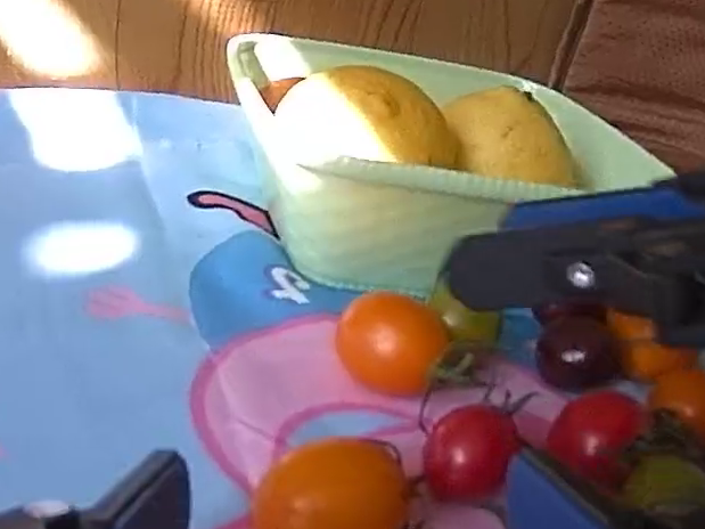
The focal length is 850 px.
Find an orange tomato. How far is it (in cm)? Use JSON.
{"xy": [331, 502], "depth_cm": 17.8}
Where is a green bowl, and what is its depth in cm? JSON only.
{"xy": [375, 214], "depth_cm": 27.7}
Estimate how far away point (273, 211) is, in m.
0.312
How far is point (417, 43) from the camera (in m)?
0.516
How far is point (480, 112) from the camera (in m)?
0.340
